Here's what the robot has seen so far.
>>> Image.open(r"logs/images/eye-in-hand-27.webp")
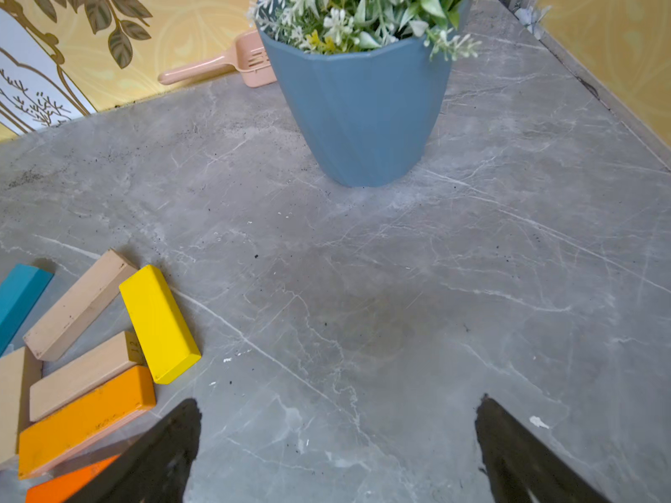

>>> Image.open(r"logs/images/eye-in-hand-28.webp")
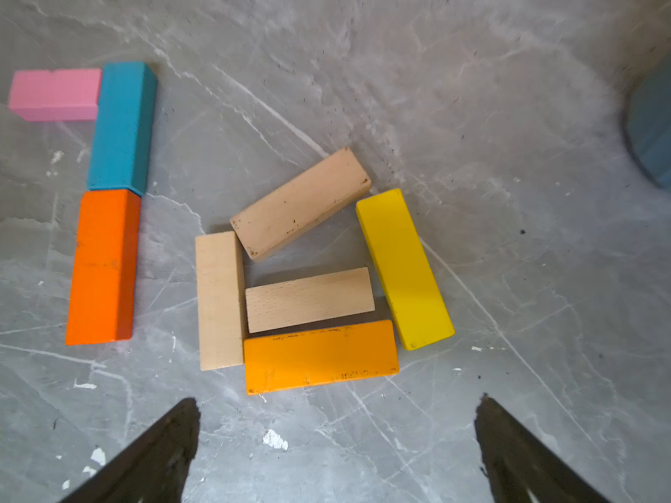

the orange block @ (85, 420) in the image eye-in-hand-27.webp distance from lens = 19.7 centimetres
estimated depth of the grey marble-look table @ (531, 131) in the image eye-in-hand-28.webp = 21.9 centimetres
